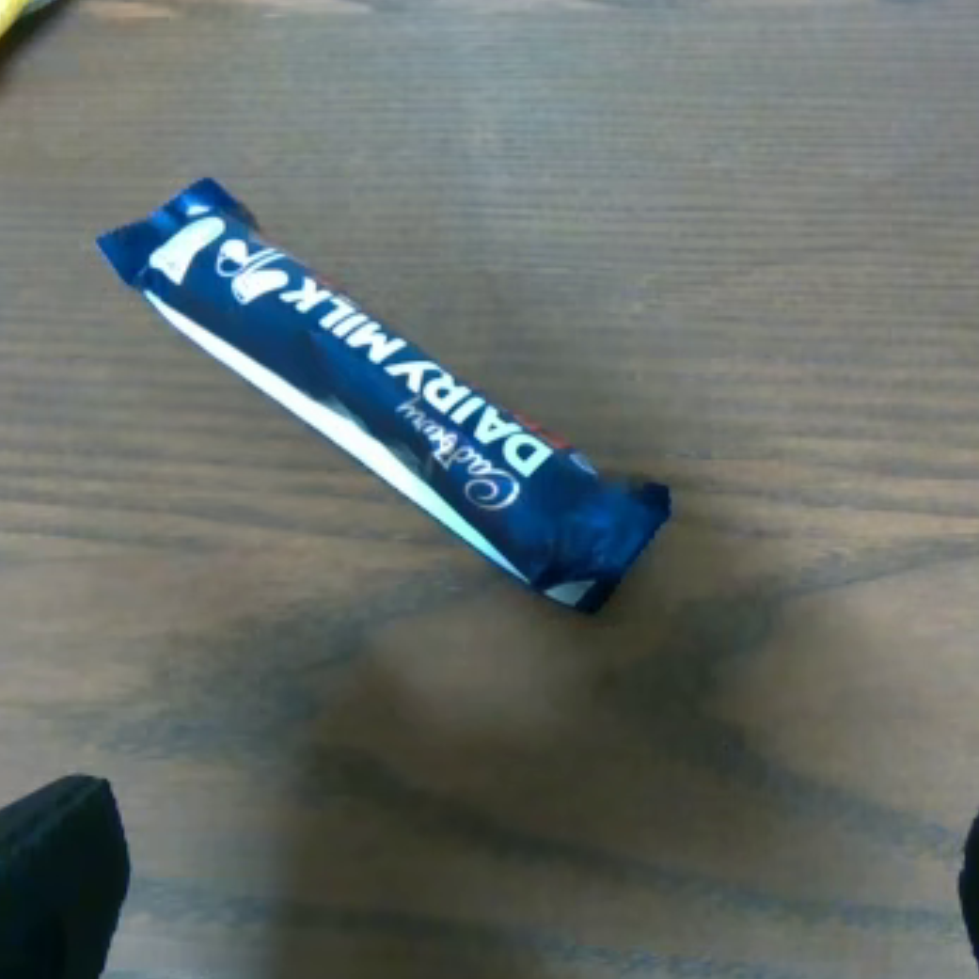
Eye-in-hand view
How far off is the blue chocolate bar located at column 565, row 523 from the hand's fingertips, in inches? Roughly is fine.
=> 4
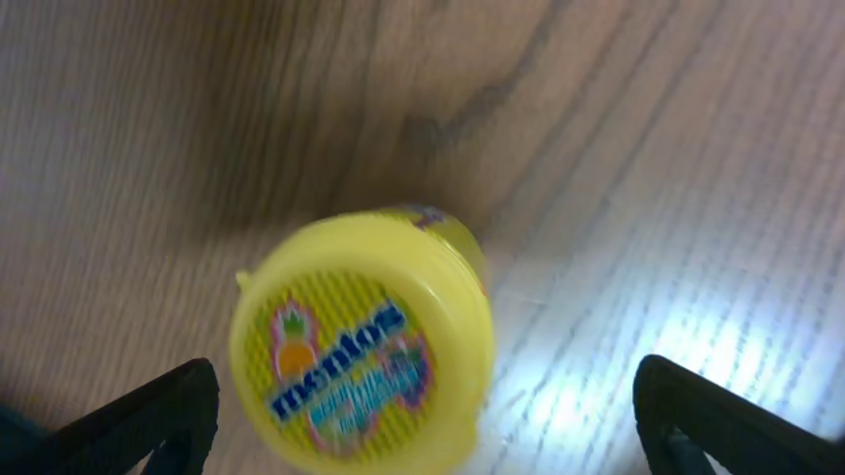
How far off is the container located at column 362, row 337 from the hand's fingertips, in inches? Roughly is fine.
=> 1
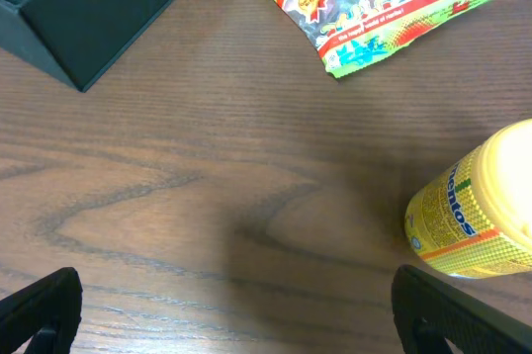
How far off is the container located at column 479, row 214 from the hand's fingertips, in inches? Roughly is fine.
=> 4
